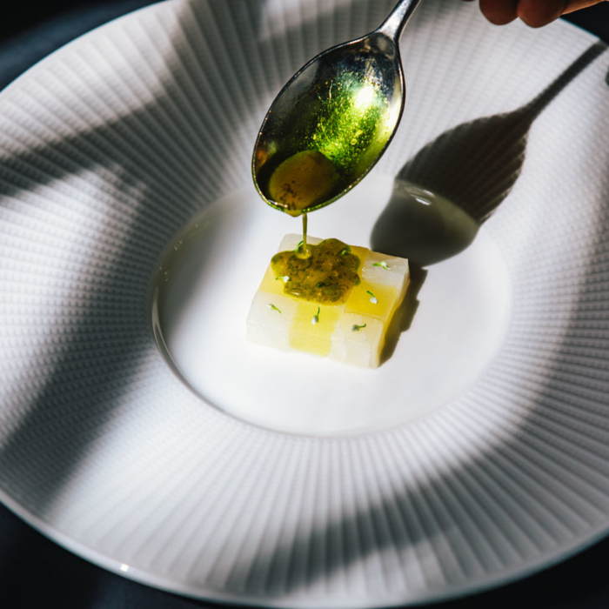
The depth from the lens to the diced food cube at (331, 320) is 13.8 inches.
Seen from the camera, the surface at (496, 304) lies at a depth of 14.3 inches.
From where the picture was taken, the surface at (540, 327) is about 13.5 inches away.
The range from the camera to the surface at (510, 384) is 13.0 inches.
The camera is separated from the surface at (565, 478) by 11.7 inches.
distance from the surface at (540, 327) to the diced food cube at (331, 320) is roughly 2.9 inches
